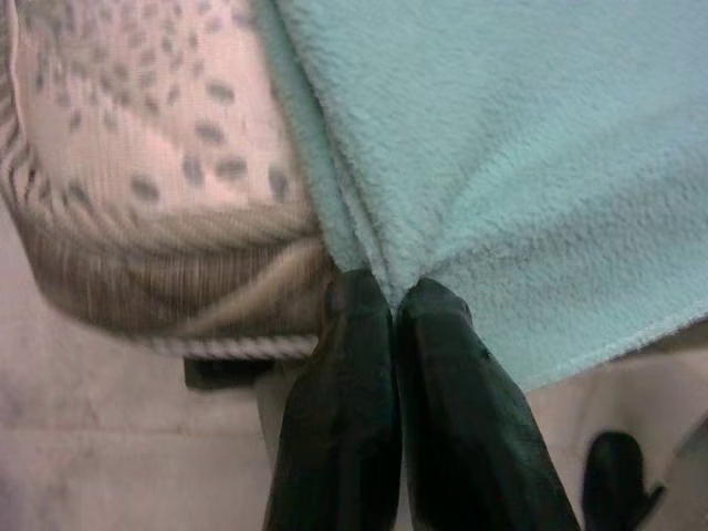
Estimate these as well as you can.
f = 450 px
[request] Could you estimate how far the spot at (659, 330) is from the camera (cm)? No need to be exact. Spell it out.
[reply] Eleven centimetres
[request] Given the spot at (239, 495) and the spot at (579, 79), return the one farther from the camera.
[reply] The spot at (239, 495)
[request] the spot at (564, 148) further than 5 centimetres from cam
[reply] Yes
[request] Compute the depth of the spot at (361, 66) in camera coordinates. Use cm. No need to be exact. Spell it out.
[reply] Nine centimetres
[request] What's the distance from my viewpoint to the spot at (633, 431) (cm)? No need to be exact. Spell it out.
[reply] Fifty-five centimetres
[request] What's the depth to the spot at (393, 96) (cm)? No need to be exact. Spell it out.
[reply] Nine centimetres
